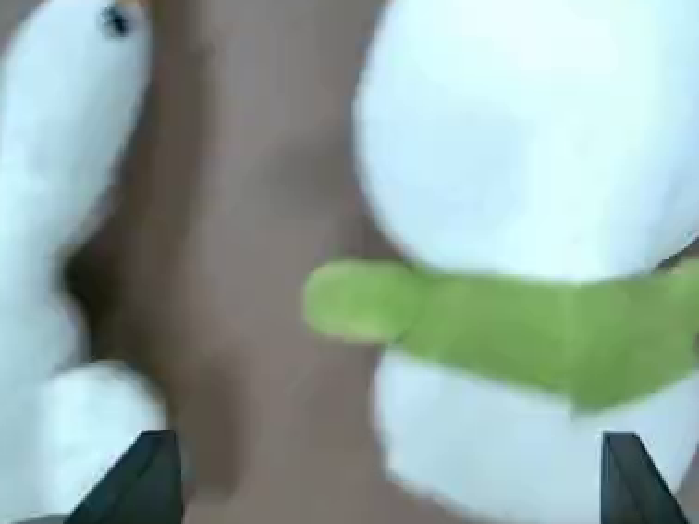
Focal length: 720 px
Could you tell me the side and height adjustment to line the gripper up with the white goose doll @ (0,260)? No need to be exact.
Lining the jaws up with the white goose doll @ (0,260) requires a translation of 5 inches left and 1 inch up.
how far ahead of the gripper tips is the white goose doll @ (0,260) along its axis
No need to be exact.
Projected onto the approach axis, the distance from the fingertips to the white goose doll @ (0,260) comes to 3 inches.
